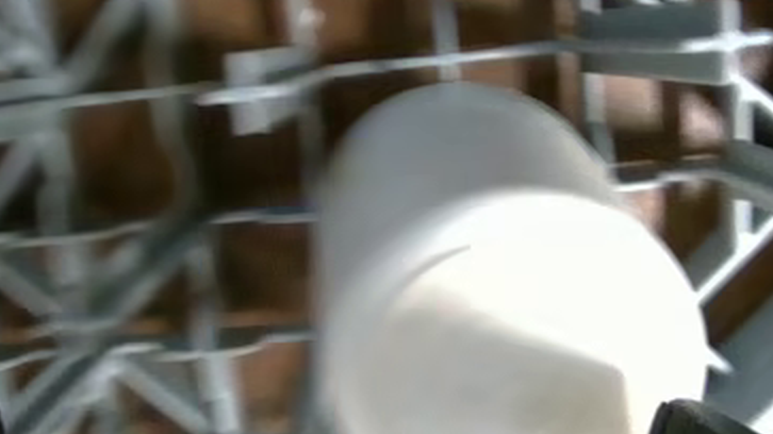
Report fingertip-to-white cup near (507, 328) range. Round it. 4cm
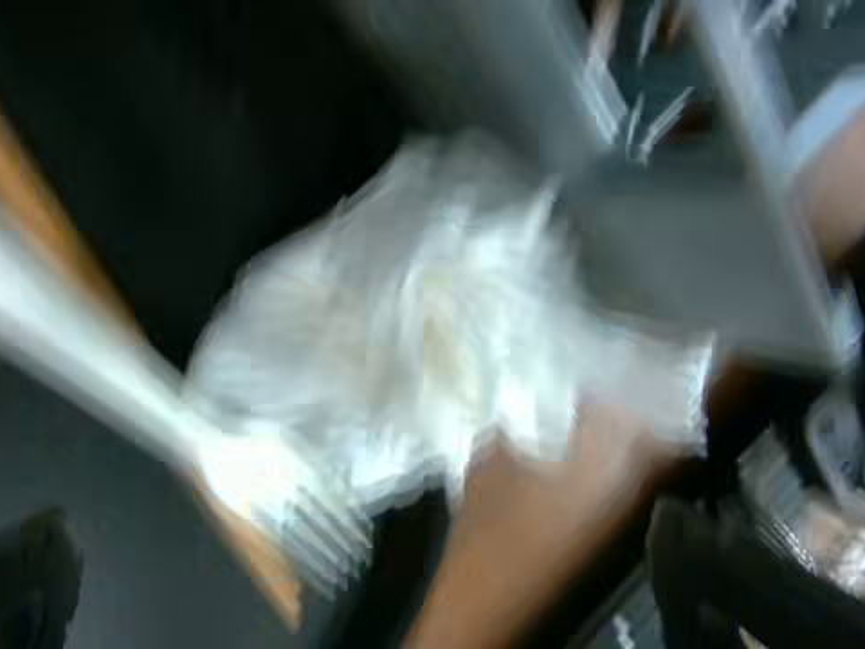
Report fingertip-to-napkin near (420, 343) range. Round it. 6cm
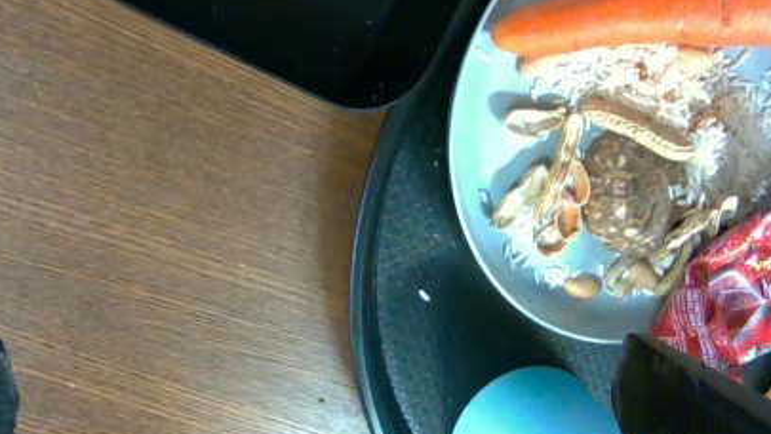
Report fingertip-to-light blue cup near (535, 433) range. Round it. 20cm
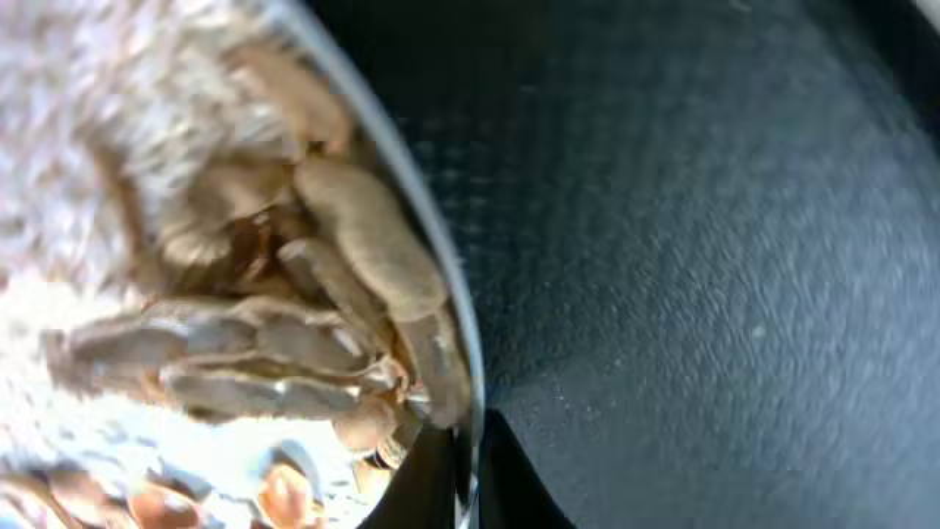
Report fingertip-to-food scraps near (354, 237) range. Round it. 5cm
